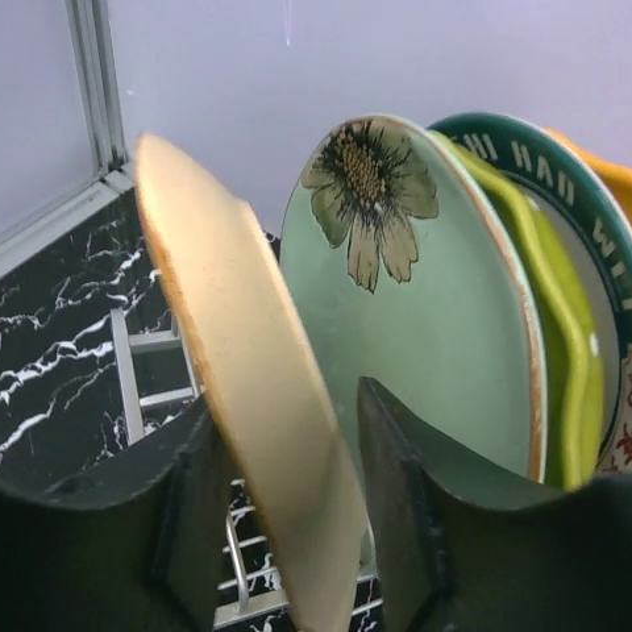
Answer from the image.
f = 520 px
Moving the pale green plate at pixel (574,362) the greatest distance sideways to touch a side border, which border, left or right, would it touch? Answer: left
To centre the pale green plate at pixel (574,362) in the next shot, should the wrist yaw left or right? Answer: right
